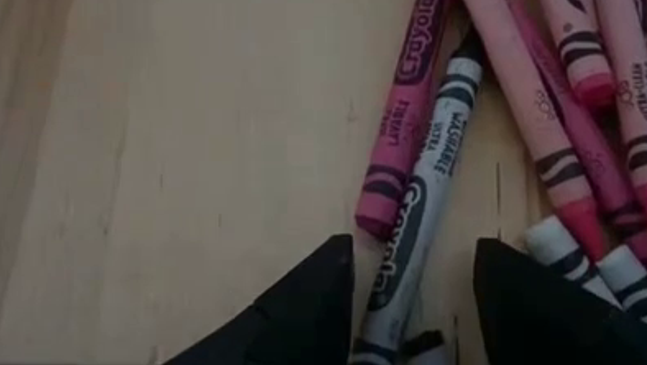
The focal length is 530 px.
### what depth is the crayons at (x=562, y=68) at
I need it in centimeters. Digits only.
11

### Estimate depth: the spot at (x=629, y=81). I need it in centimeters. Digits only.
11

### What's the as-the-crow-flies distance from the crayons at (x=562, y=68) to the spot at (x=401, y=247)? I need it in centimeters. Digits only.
5

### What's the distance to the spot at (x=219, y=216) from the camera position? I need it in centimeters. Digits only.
12

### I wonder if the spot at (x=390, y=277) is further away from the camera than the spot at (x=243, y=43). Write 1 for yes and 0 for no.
0

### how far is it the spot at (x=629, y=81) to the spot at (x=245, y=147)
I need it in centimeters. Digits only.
9

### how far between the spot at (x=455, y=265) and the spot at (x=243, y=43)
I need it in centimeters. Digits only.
7

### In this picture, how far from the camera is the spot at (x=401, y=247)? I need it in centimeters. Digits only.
10

